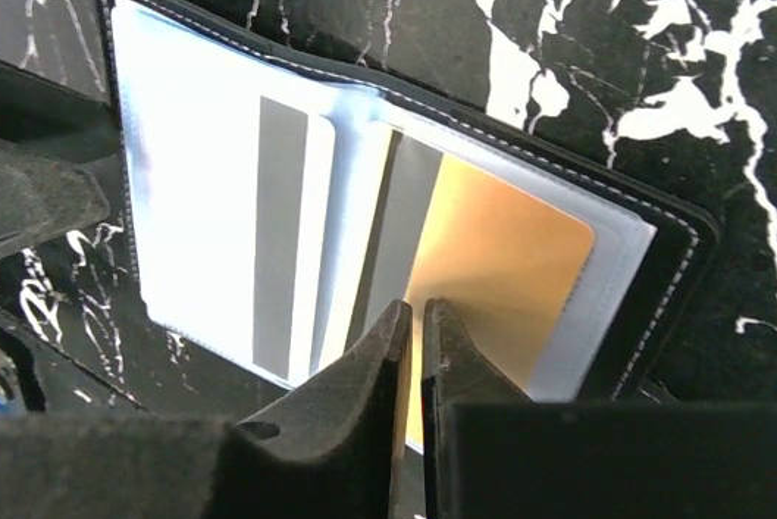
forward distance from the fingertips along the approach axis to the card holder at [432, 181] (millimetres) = 15
